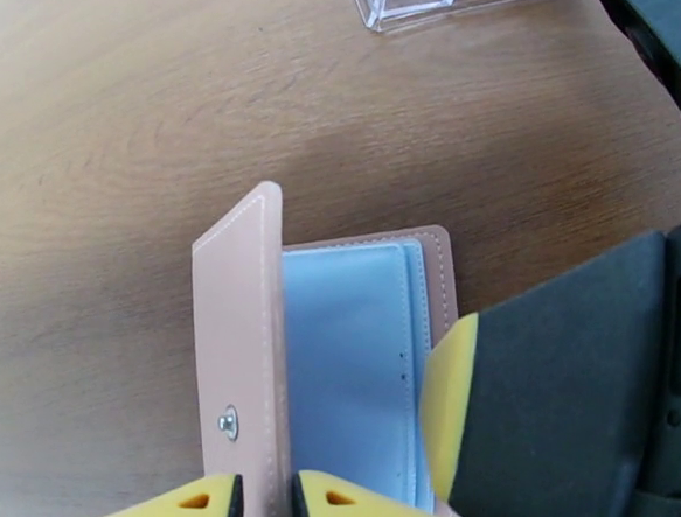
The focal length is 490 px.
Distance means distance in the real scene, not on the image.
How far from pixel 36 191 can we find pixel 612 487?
0.23 m

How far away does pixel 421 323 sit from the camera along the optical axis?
143 millimetres

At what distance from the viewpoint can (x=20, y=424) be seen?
6.95 inches

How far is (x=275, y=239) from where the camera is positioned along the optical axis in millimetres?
94

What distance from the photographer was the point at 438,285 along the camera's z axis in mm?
149

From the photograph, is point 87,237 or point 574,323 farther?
point 87,237

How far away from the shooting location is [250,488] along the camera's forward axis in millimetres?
93

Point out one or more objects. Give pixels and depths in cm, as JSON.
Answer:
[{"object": "card holder", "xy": [353, 341], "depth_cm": 13.8}]

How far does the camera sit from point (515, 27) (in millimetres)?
160

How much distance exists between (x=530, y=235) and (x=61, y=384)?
0.19m

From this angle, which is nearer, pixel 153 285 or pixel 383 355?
pixel 383 355

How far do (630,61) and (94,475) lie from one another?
0.27m

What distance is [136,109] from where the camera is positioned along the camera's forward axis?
18.8cm

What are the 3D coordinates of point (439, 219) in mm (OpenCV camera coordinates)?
(32, -12, 156)

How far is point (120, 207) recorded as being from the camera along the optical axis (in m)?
0.18

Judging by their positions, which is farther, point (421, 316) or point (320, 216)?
point (320, 216)

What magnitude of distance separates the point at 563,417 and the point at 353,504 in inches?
1.49

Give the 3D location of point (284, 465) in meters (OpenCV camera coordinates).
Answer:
(-0.010, 0.039, 0.086)
